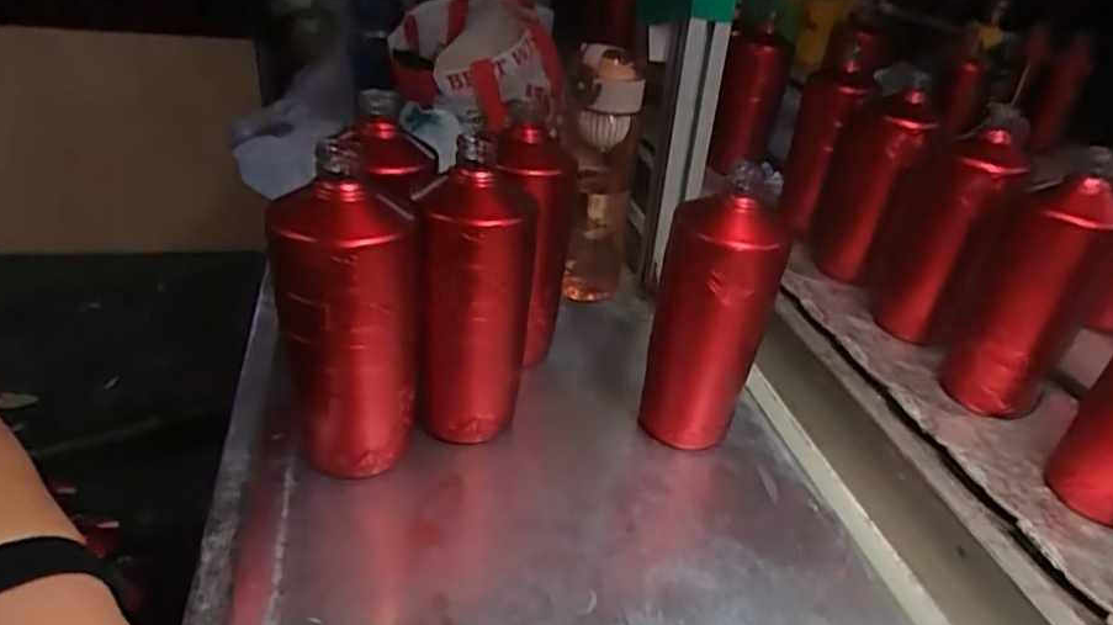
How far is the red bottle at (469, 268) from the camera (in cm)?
49.8
